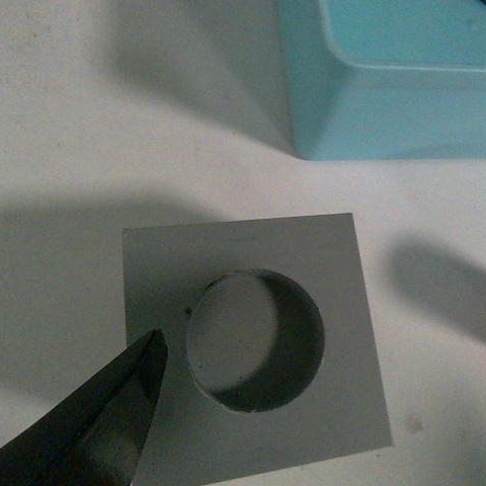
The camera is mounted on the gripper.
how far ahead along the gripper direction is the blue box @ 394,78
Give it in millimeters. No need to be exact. 98 millimetres
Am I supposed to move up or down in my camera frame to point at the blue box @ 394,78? up
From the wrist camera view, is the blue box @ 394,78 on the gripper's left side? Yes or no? no
